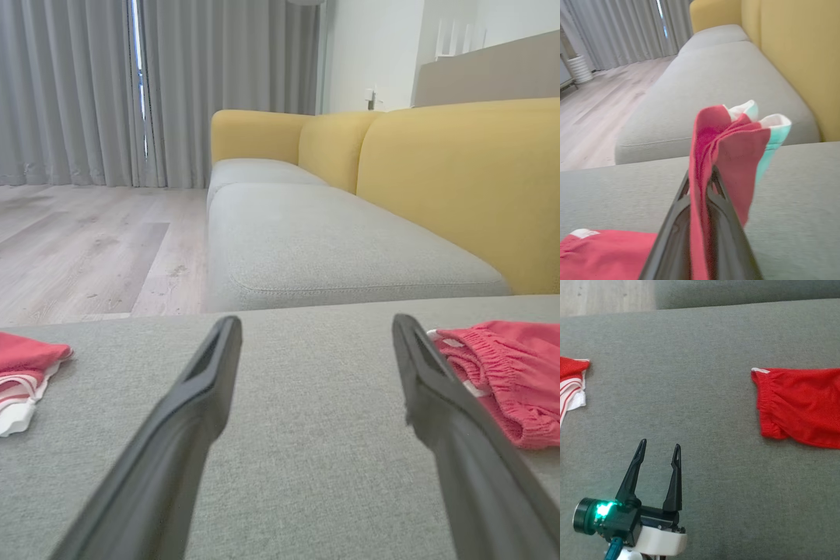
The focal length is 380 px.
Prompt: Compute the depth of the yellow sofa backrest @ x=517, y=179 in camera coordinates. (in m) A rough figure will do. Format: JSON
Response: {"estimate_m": 0.74}

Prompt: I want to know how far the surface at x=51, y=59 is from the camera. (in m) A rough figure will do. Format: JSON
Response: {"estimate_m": 3.15}

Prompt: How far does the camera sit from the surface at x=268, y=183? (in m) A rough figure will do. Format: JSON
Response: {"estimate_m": 1.57}

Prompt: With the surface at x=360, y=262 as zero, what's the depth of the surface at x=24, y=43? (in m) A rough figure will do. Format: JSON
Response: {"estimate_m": 2.41}

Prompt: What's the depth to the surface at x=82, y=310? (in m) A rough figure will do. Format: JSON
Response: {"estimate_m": 1.25}

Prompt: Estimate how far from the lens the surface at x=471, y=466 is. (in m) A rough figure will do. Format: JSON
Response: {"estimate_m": 0.06}

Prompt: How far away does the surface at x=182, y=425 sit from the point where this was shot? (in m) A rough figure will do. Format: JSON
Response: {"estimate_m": 0.07}

